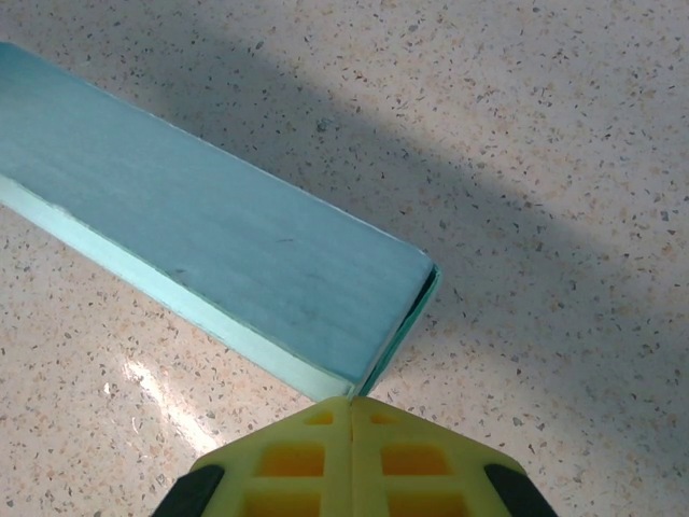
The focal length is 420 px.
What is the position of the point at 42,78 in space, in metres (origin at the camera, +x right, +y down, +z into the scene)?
(-0.089, -0.054, 0.122)

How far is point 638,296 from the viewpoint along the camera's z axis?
0.601ft

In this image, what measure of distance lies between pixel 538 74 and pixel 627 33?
0.153ft

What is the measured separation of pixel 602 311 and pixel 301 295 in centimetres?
15.4

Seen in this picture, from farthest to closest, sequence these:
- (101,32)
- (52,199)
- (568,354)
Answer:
(101,32)
(568,354)
(52,199)

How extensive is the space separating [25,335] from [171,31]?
0.190 metres

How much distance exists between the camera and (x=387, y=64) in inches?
8.75

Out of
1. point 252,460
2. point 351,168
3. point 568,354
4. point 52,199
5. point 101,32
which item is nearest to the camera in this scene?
point 252,460

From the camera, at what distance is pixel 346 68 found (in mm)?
225

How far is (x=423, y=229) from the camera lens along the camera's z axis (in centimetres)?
20.3

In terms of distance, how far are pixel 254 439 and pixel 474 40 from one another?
222mm

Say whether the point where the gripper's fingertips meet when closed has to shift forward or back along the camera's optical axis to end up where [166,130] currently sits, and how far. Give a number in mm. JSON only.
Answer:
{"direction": "forward", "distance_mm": 23}

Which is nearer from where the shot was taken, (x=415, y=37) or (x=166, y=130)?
(x=166, y=130)

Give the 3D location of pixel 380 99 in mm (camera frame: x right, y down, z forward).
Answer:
(18, -85, 219)

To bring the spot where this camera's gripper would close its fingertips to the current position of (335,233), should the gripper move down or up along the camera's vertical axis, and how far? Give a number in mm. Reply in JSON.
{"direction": "up", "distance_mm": 42}

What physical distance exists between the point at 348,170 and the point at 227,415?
13.3 cm

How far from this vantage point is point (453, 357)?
19.0 centimetres

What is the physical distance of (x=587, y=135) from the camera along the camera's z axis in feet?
0.655

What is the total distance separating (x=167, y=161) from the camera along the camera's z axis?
11.0 centimetres

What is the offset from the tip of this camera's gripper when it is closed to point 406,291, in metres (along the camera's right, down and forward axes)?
(0.012, -0.028, 0.001)

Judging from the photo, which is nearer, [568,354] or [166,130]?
[166,130]

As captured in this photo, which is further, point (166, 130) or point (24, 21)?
point (24, 21)

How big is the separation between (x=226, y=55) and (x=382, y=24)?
0.293ft

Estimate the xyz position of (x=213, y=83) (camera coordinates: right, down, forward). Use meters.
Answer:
(-0.075, -0.101, 0.236)

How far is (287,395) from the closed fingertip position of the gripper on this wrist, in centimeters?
11.2

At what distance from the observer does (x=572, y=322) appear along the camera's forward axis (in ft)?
0.608

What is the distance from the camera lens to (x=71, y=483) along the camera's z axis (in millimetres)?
204
